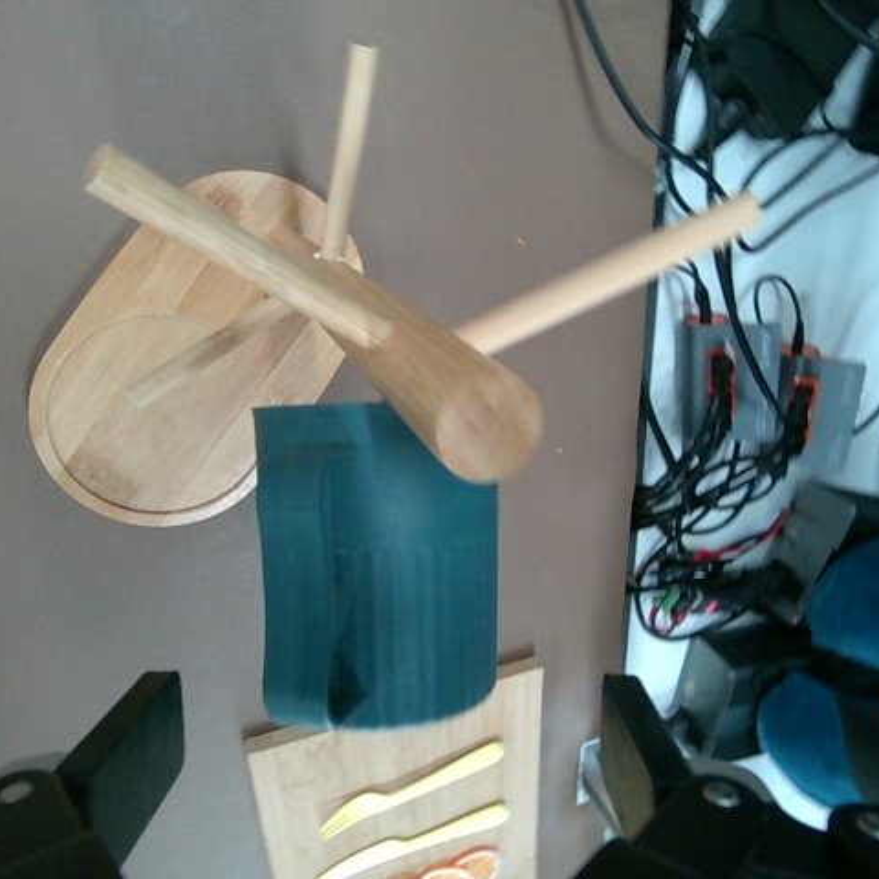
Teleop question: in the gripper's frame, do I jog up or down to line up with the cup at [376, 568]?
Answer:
up
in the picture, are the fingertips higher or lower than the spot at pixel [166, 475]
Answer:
lower
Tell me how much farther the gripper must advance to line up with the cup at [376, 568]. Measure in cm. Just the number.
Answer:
4.0
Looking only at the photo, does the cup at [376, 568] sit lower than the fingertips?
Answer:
no
